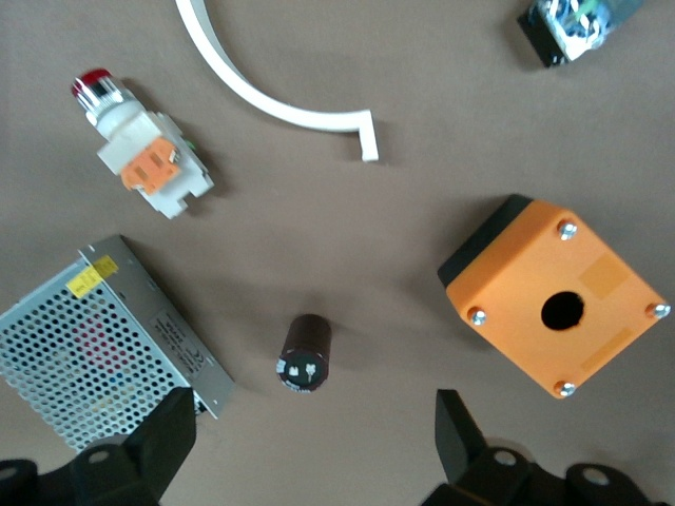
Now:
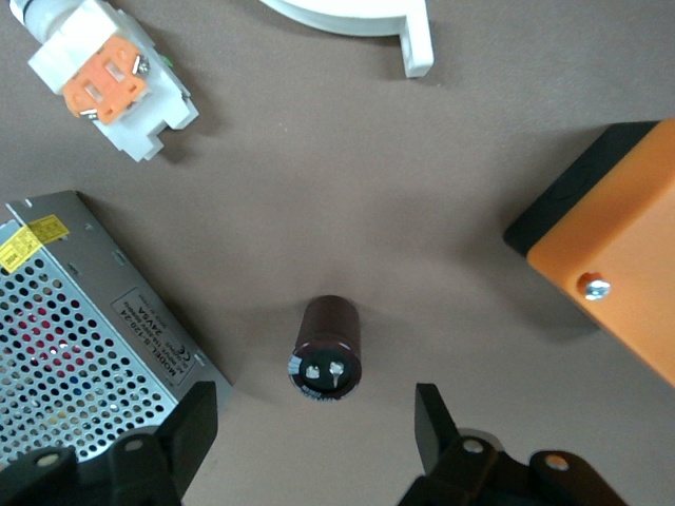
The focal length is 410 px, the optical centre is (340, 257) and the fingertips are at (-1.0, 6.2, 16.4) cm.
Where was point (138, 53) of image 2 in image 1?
[173, 148]
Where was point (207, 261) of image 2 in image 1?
[217, 288]
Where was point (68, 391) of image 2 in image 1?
[114, 384]
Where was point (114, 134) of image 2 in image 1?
[154, 200]
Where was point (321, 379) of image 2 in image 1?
[300, 376]
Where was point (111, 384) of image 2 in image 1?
[146, 378]
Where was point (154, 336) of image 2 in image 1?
[178, 344]
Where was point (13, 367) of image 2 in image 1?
[75, 365]
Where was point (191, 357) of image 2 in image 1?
[204, 360]
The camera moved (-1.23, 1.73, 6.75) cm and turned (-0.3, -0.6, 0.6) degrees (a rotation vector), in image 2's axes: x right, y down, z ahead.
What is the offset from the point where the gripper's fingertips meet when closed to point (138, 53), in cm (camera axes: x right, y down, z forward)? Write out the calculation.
In image 1: (173, 148)
Lens distortion: small
Corrected for the turn = (173, 148) rotated by (0.3, 0.6, -0.6) degrees = (177, 148)
Parallax in y = 148 - 53 = 95 px
Pixels from centre = 148 - 257 = -109 px
Depth = (focal length * move down - pixels from centre * move ahead) / parallax = (410 * 1.73 - (-109) * 6.75) / 95 = (709.3 - (-735.75)) / 95 = 1445.05 / 95 = 15.2 cm
Right of the camera ≈ -7.6 cm
Down from the camera ≈ -7.7 cm
From the fingertips = (right, down, depth) - fingertips = (-7.6, -7.7, 15.2) - (-1.0, 6.2, 16.4) = (-6.6, -13.9, -1.2) cm
Between the fingers? no
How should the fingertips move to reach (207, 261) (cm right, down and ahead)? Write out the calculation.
In image 1: (217, 288)
Lens distortion: small
Corrected for the turn = (217, 288) rotated by (0.3, 0.6, -0.6) degrees = (222, 287)
Parallax in y = 287 - 261 = 26 px
Pixels from centre = 287 - 257 = 30 px
Depth = (focal length * move down - pixels from centre * move ahead) / parallax = (410 * 1.73 - 30 * 6.75) / 26 = (709.3 - 202.5) / 26 = 506.8 / 26 = 19.5 cm
Right of the camera = (x - centre x) * depth / focal length = (207 - 340) * 19.5 / 410 = -6.3 cm
Down from the camera = (y - centre y) * depth / focal length = (261 - 257) * 19.5 / 410 = 0.2 cm
From the fingertips = (right, down, depth) - fingertips = (-6.3, 0.2, 19.5) - (-1.0, 6.2, 16.4) = (-5.3, -6.0, 3.1) cm
Between the fingers? no
